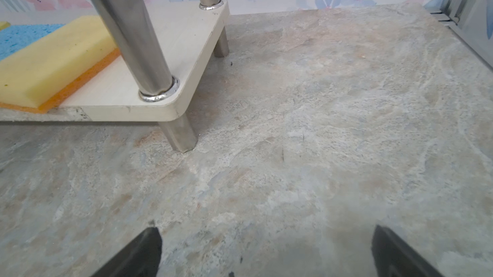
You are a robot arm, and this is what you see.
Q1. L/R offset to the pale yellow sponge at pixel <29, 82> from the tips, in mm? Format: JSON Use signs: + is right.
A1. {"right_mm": -166}

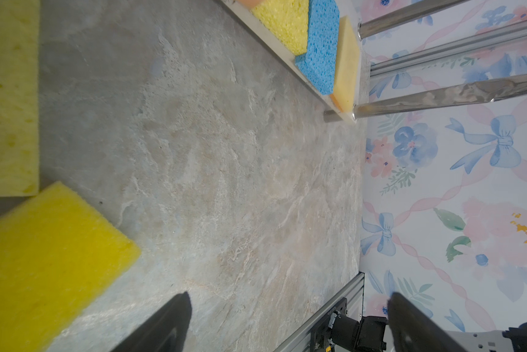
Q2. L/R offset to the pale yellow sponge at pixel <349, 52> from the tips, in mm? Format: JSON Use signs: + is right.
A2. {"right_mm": 102}

